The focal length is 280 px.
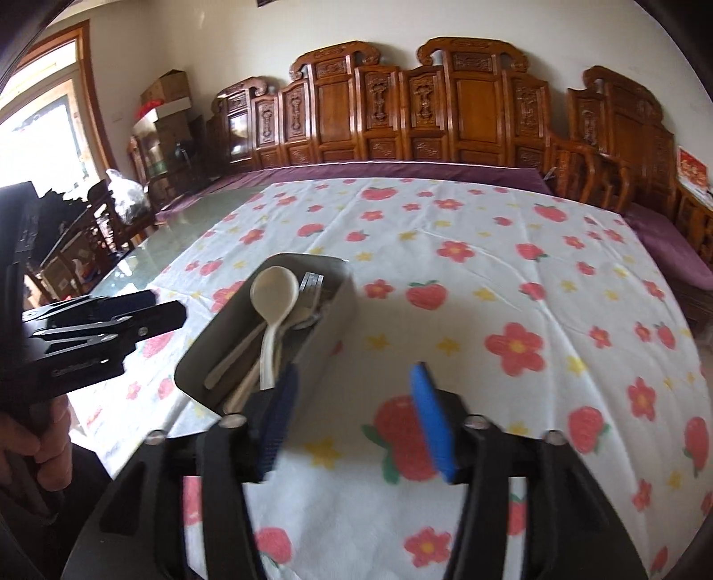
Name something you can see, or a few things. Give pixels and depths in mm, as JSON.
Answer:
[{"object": "fork", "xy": [311, 290], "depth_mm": 303}, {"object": "cream spoon", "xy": [274, 292], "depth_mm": 297}, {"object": "grey metal tray", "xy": [343, 308], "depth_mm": 286}]

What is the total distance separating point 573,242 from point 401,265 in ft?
1.072

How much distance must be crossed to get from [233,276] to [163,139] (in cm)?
178.1

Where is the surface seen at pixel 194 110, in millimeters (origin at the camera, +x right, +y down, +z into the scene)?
(-1231, -1463, 1461)

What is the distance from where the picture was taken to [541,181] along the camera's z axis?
2.707 ft

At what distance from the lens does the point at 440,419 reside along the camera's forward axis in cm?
7.9

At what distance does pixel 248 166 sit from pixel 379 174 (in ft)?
3.315

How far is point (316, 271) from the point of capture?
33.9 cm

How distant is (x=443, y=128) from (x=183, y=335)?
1.263 meters

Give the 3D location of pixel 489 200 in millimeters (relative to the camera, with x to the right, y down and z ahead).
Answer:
(283, -211, 501)

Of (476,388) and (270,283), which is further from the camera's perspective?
(270,283)

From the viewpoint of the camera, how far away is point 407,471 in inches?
7.24

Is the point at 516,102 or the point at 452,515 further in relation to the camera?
the point at 516,102

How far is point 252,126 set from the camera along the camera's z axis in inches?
54.55

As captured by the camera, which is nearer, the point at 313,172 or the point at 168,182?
the point at 313,172

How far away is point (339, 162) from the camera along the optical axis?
1278 millimetres

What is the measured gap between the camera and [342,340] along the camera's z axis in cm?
29.5

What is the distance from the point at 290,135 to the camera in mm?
1331
